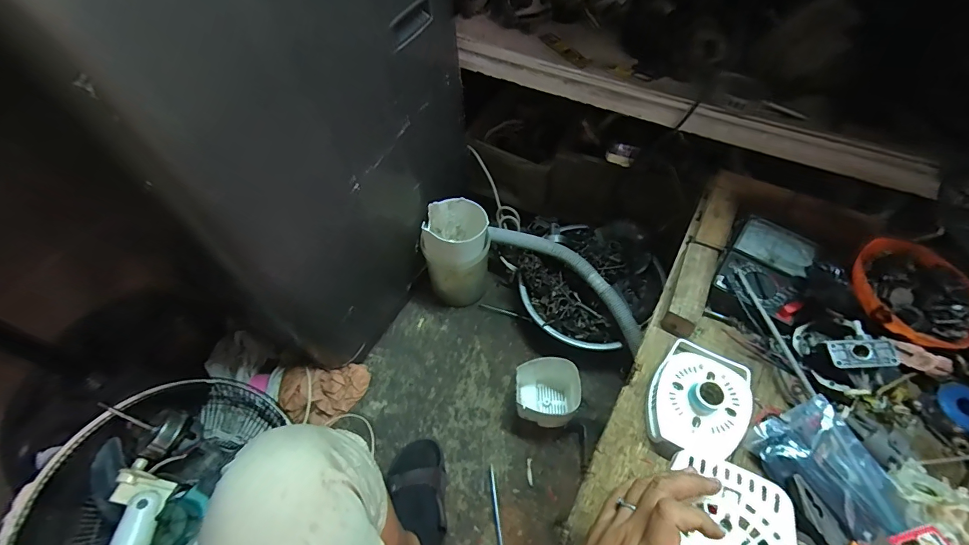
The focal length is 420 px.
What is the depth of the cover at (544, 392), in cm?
79.5
